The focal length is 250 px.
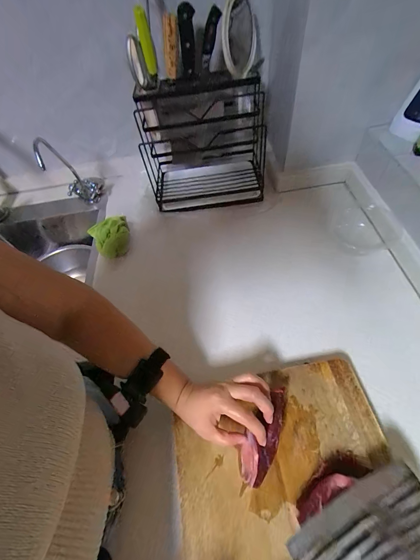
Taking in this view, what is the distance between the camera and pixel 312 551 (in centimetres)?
26.3

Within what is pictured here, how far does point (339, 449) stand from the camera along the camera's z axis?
0.340 meters

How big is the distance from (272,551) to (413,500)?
0.550 ft

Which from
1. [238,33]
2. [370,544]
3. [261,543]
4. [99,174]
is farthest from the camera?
[99,174]

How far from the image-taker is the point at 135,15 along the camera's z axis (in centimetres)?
44.6

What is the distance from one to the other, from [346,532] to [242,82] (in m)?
0.745

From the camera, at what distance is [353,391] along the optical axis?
37.6 cm

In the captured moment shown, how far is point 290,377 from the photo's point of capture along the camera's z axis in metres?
0.394

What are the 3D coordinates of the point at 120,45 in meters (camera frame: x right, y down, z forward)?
(-0.207, -0.539, 0.583)

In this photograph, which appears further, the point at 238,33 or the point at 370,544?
the point at 238,33

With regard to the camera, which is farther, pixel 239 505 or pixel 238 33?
pixel 238 33

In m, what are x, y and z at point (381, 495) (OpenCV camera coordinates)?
(0.191, 0.238, 0.281)

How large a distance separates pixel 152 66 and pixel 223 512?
780 millimetres

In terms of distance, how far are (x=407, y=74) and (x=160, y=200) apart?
1.922ft

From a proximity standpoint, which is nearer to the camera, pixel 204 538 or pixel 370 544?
pixel 370 544

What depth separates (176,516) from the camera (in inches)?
12.59

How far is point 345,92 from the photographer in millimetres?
564

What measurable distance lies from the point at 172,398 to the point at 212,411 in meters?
0.062

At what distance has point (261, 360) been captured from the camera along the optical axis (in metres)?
0.437

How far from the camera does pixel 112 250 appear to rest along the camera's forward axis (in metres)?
0.609

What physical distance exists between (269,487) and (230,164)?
29.14 inches

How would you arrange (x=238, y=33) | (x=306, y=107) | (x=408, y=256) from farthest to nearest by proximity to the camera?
(x=306, y=107) > (x=238, y=33) > (x=408, y=256)

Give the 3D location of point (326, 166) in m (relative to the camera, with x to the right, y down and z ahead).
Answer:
(0.298, -0.290, 0.646)
